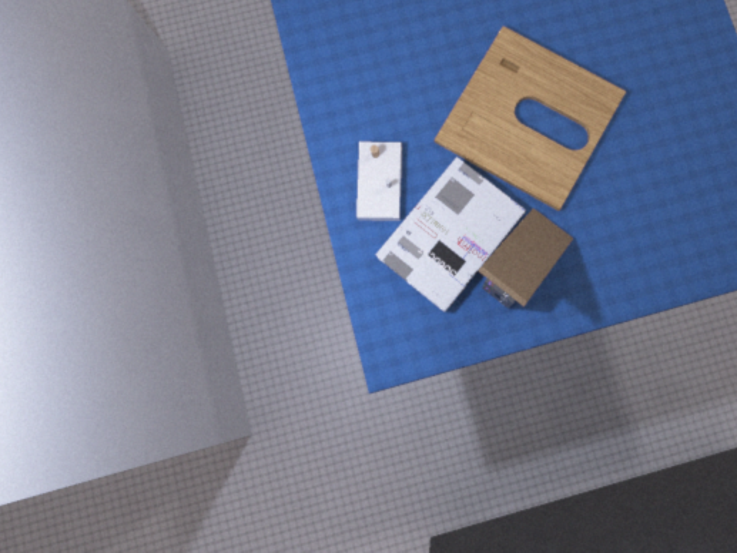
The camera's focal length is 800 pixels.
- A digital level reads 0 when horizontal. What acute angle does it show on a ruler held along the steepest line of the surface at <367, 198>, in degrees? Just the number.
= 0
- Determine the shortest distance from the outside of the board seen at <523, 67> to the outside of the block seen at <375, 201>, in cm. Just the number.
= 5
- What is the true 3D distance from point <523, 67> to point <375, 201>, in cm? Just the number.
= 31
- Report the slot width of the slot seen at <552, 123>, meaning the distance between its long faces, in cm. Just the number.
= 5
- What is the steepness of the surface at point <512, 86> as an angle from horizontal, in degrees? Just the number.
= 0
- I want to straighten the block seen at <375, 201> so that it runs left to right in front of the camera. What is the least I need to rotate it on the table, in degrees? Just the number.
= 88
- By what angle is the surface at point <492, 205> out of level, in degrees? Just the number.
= 0
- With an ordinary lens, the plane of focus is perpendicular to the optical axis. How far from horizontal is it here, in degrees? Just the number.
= 9
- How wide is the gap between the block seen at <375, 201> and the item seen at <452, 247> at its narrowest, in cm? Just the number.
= 1
